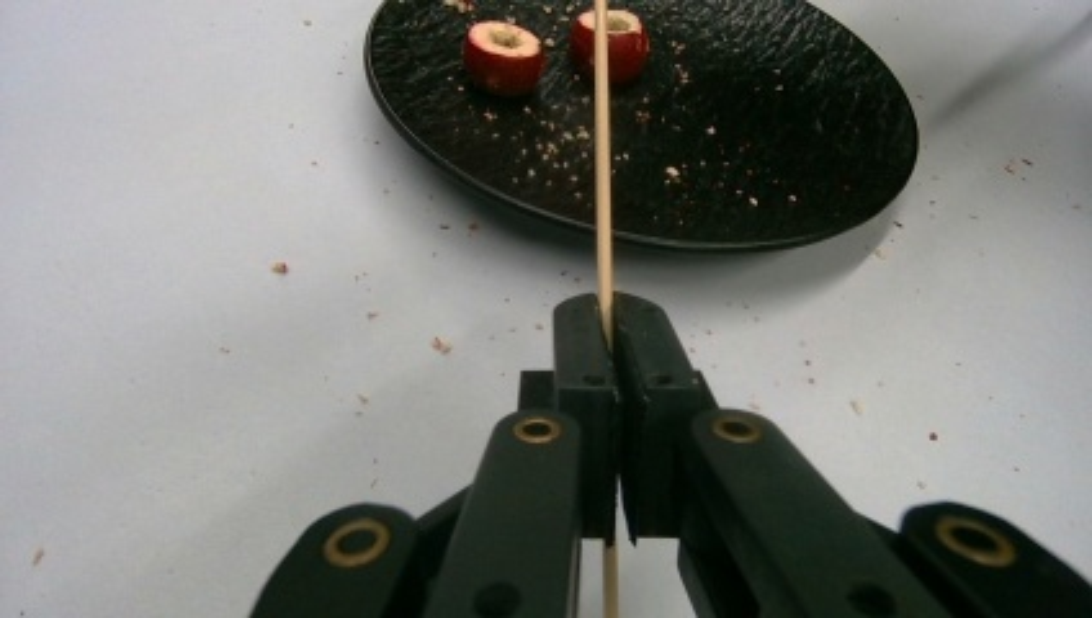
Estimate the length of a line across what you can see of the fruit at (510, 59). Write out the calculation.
Actual span ≈ 2.8 cm
Edge pixels: (464, 59), (544, 59)
Apparent span = 544 - 464 = 80 px
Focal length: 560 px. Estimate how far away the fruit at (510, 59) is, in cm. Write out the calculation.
Distance = focal length × actual span / apparent span = 560 × 2.8 / 80 = 19.6 cm
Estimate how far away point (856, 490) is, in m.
0.14
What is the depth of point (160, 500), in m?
0.12
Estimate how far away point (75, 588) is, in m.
0.11
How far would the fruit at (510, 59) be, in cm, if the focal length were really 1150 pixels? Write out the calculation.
Distance = focal length × actual span / apparent span = 1150 × 2.8 / 80 = 40.2 cm
